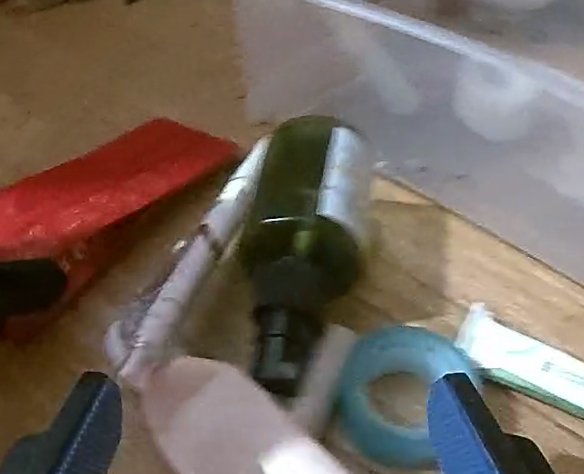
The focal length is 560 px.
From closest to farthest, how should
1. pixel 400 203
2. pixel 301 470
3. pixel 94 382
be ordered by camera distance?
1. pixel 94 382
2. pixel 301 470
3. pixel 400 203

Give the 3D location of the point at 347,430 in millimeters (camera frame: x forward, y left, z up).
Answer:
(152, -16, -55)

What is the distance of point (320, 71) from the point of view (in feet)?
0.688

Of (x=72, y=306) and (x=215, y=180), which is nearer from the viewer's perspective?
(x=72, y=306)

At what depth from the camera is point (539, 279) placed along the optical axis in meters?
0.195

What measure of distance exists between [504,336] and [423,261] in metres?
0.045

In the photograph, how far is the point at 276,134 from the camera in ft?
0.622

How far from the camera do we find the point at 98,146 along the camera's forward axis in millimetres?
249

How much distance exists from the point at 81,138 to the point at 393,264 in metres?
0.157

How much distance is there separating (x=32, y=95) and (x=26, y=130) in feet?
0.114

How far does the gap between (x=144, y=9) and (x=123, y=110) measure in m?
0.122

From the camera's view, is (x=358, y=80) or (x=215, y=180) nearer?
(x=358, y=80)

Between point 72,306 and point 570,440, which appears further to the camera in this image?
point 72,306

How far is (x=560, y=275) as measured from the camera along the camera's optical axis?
196mm

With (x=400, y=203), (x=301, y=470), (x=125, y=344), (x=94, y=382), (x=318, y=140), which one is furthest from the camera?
(x=400, y=203)

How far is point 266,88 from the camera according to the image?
236 millimetres

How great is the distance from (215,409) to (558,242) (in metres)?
0.133

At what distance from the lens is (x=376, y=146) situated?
220mm

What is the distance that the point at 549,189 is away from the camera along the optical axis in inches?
6.89

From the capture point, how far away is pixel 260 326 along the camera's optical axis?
15.4 centimetres

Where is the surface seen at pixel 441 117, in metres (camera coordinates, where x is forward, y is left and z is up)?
(0.187, -0.052, 0.042)

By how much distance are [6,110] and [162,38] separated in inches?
4.02

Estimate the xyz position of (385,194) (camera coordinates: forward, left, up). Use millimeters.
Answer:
(225, -38, 17)
